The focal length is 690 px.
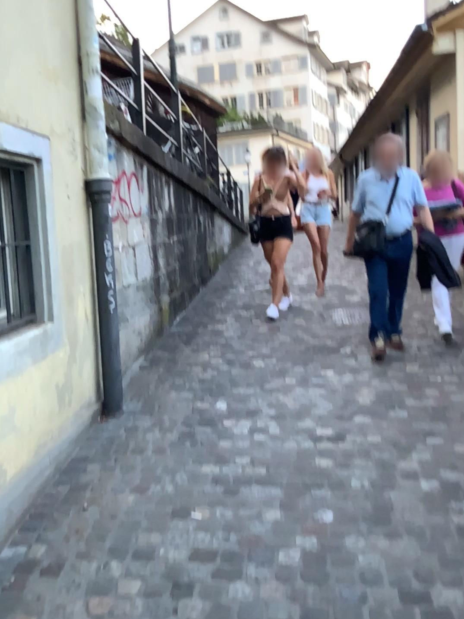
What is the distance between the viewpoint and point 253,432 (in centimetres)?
359

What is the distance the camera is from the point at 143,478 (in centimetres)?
309

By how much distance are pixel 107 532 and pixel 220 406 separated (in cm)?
143

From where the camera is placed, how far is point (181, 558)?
8.08 feet

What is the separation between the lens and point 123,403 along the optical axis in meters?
4.11

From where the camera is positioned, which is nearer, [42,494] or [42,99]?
[42,494]

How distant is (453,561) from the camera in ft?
7.90

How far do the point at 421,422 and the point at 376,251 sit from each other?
162 centimetres

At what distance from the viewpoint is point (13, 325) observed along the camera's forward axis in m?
2.97

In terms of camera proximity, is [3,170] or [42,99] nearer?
[3,170]

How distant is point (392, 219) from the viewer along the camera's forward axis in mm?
4943

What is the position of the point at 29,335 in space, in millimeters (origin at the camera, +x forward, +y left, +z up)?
(3028, 897, -115)

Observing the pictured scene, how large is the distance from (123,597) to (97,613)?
0.10 m

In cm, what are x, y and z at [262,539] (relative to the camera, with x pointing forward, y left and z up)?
(258, -11, -85)

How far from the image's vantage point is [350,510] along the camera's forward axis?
2.77 m

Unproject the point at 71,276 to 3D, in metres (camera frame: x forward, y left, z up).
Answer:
(3.64, 0.86, 0.17)

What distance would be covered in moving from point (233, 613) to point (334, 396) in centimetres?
207

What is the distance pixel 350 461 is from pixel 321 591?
100 cm

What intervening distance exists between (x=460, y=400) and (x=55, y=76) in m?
2.83

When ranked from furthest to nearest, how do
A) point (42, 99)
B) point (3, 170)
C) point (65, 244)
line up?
point (65, 244) → point (42, 99) → point (3, 170)

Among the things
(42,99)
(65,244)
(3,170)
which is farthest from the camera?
(65,244)

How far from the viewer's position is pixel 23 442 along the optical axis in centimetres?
289
